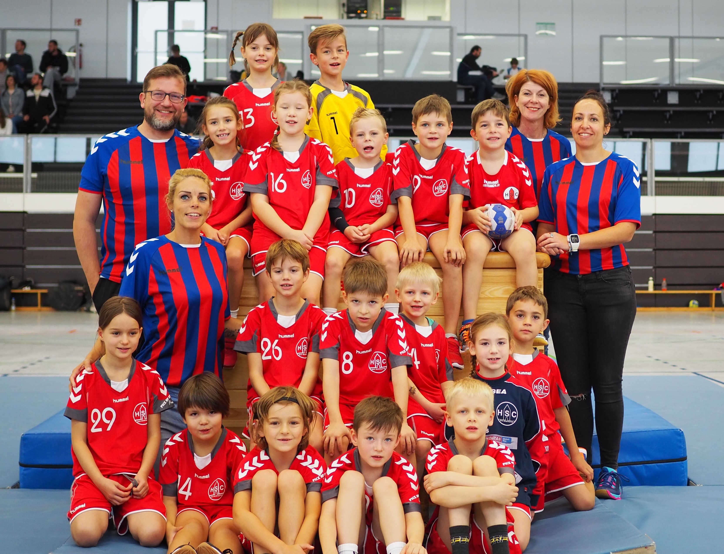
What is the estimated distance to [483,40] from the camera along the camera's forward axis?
14.5m

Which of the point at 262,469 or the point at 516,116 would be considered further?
the point at 516,116

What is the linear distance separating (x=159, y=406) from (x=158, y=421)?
7 centimetres

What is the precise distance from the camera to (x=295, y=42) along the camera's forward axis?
13.3 m

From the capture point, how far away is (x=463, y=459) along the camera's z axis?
2619 mm

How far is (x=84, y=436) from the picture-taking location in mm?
2836

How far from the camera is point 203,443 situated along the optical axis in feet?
9.45

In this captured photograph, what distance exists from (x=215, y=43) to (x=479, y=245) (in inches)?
472

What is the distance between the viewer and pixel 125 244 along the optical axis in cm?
355

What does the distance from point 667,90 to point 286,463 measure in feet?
48.3

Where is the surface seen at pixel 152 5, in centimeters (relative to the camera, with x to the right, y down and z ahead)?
(-523, -676, 1641)

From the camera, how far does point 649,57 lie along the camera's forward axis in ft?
47.7

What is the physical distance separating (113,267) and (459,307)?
188cm

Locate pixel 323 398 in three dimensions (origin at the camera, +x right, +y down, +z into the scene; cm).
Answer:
(-19, 59, 316)

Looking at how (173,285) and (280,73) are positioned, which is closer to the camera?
(173,285)

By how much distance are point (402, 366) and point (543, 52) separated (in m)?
15.3

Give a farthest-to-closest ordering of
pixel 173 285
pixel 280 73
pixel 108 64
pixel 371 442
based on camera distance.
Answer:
pixel 108 64, pixel 280 73, pixel 173 285, pixel 371 442

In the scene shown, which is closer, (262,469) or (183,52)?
(262,469)

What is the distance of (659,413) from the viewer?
5.02m

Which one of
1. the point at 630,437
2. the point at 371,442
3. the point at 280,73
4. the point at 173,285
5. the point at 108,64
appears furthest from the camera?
the point at 108,64

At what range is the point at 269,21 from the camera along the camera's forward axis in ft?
51.3

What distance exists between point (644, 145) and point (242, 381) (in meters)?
10.5

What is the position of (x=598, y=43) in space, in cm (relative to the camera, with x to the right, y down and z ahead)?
(593, -584, 1647)
